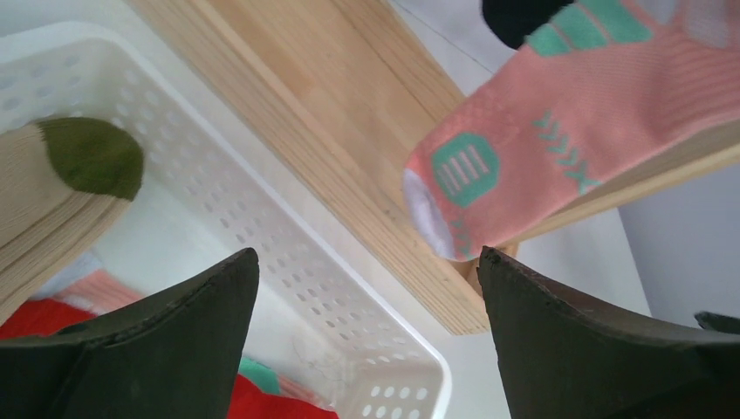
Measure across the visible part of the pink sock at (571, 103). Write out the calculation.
True span ≈ 8.8 cm
Edge pixels: (534, 31), (611, 178)
Span in the image = √((611 − 534)² + (178 − 31)²) = 166 px
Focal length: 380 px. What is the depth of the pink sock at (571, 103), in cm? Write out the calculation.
Distance = focal length × true span / span in the image = 380 × 8.8 / 166 = 20.1 cm
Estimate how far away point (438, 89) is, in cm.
45.7
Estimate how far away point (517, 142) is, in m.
0.223
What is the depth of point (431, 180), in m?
0.273
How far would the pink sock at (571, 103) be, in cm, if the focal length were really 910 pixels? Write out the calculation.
Distance = focal length × true span / span in the image = 910 × 8.8 / 166 = 48.2 cm
